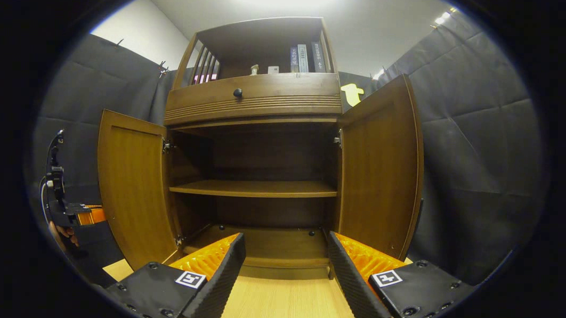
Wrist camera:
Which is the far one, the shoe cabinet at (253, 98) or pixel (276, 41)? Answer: Pixel (276, 41).
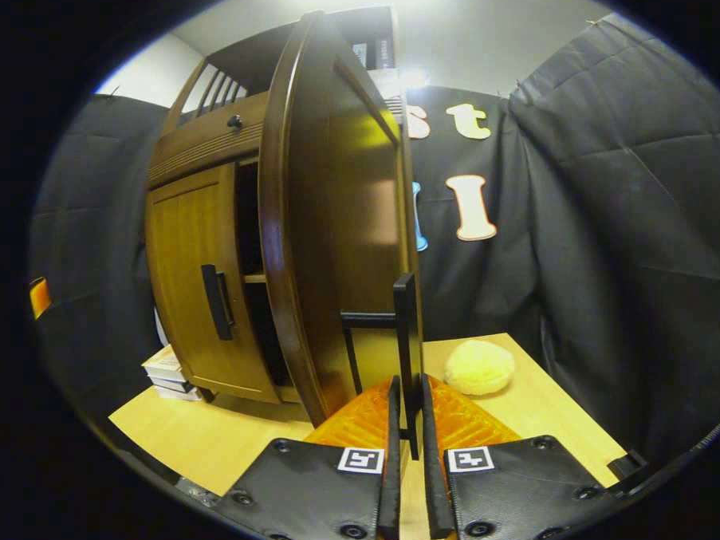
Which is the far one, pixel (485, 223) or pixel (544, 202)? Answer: Pixel (485, 223).
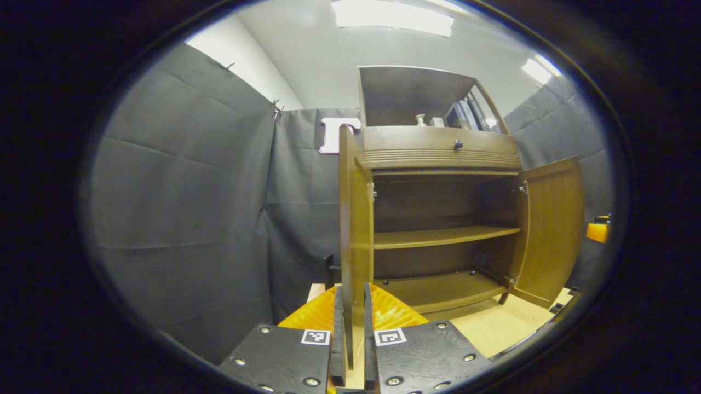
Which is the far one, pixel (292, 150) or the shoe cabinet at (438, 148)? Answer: Pixel (292, 150).
